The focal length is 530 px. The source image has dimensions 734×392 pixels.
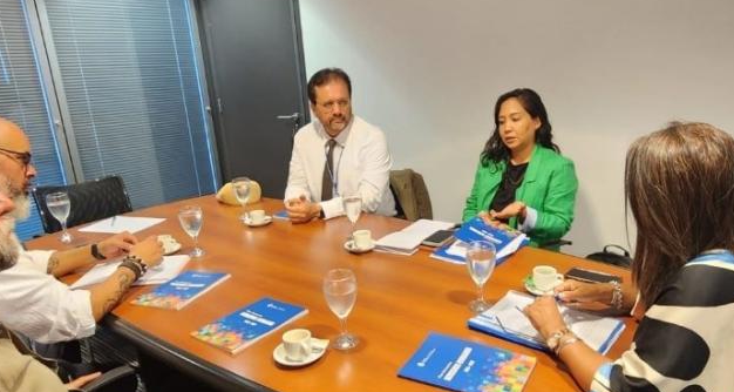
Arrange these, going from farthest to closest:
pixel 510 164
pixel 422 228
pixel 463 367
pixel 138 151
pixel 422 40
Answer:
pixel 138 151, pixel 422 40, pixel 510 164, pixel 422 228, pixel 463 367

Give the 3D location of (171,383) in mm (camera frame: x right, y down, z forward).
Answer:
(-595, 572, 1585)

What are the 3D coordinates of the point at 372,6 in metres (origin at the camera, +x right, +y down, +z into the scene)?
(0.04, -1.32, 3.80)

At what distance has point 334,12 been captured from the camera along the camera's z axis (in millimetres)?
4015

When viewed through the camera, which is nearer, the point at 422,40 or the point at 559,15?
the point at 559,15

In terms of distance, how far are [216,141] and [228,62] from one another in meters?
0.81

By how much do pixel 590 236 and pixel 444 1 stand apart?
171 centimetres

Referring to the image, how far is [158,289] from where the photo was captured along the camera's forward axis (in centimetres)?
166

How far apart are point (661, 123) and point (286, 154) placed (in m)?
2.95

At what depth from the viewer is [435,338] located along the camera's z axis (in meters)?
1.23

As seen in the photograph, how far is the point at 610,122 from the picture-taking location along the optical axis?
2869 mm

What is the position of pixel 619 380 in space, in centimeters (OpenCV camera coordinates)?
(47, 35, 96)

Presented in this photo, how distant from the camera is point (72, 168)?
4.42 metres

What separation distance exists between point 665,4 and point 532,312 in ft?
6.97

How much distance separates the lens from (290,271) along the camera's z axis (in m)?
1.73

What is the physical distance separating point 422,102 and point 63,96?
289 cm

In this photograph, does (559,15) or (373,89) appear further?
(373,89)

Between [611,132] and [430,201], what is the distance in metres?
1.29

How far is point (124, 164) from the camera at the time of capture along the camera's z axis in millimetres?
4760

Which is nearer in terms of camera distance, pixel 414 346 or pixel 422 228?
pixel 414 346

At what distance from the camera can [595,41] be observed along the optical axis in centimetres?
284

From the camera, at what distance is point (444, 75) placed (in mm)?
3525

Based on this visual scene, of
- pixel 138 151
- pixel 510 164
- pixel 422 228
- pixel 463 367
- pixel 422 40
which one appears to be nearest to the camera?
pixel 463 367
